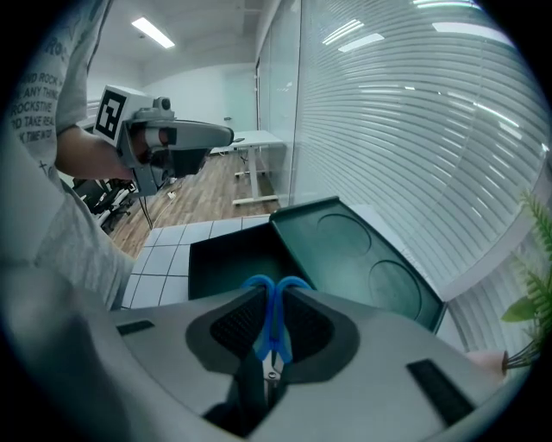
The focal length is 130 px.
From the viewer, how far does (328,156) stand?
56.4cm

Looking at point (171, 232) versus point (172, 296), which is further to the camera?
point (171, 232)

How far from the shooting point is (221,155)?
325.3 cm

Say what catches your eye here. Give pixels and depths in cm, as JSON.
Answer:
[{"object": "dark green container", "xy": [229, 258], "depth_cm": 20.3}]

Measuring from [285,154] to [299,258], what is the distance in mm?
1222

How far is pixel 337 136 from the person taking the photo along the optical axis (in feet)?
1.533

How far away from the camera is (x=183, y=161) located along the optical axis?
0.162m

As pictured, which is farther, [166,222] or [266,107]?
[266,107]

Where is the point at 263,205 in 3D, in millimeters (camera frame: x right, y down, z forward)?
(-182, -193, 1577)

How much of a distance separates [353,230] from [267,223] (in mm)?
130

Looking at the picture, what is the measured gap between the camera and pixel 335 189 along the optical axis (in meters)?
0.564

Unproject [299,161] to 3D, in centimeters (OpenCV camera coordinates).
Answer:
(15.8, -44.1, 89.9)

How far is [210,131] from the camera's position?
12.3 cm

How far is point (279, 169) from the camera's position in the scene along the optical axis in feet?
4.678

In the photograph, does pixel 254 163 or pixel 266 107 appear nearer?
pixel 254 163

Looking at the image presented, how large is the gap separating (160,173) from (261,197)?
1.506 m

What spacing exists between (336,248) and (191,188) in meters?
2.456

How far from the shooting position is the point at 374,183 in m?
0.351
